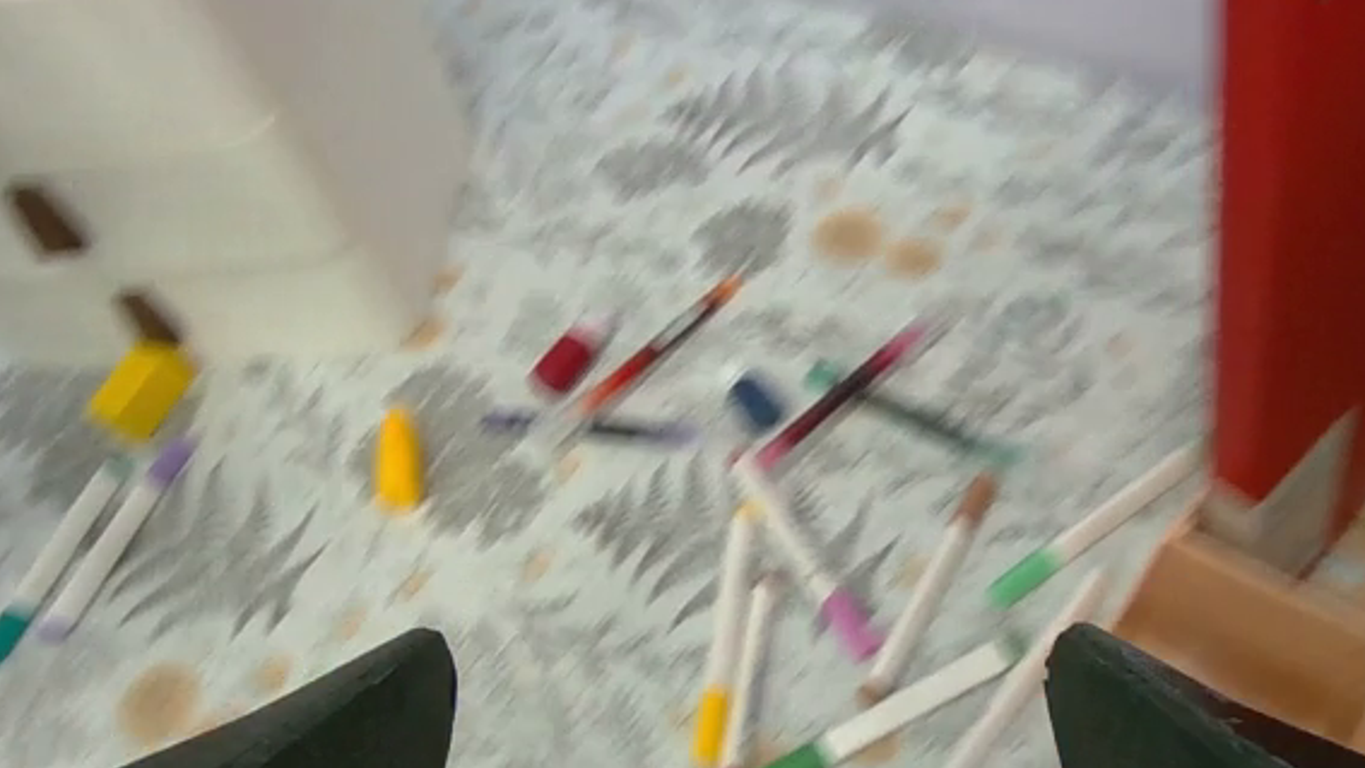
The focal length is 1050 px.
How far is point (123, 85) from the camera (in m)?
0.44
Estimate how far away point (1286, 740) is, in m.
0.10
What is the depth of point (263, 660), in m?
0.50
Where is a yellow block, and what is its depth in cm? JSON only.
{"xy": [148, 384], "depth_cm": 57.4}
